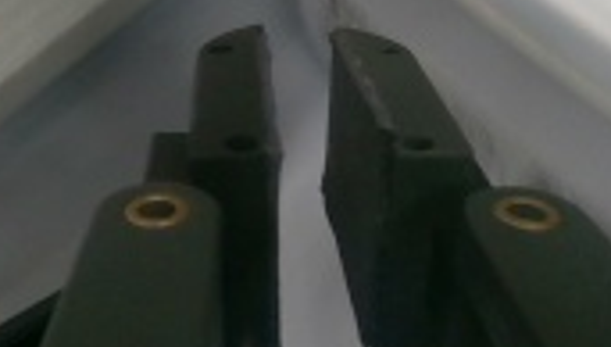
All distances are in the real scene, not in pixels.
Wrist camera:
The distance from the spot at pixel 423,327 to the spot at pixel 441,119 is 2.4cm.
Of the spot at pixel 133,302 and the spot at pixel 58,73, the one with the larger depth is the spot at pixel 58,73.
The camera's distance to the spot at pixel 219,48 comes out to 11.4cm.
